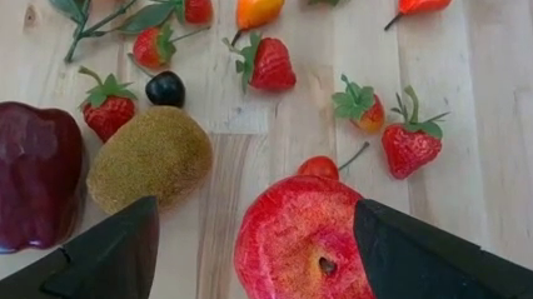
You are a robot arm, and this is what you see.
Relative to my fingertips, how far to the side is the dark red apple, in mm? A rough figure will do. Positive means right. -113
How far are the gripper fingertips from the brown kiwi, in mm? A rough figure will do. 113
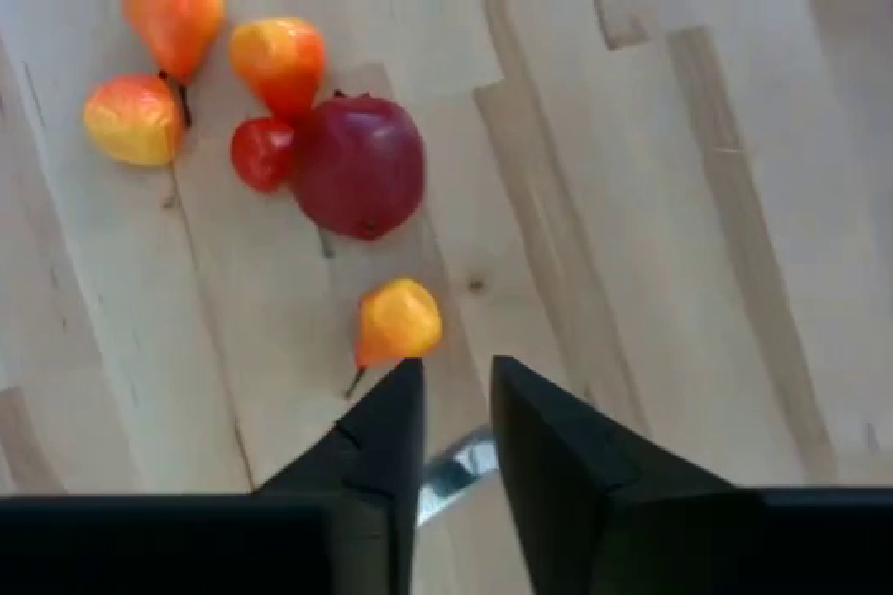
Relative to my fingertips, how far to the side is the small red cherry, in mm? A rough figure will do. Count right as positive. -64
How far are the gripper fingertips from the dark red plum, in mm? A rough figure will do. 86
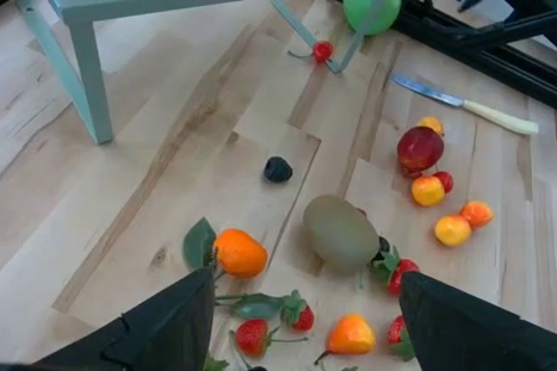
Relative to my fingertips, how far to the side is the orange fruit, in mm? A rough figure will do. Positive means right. -37
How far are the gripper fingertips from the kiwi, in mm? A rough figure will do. 214
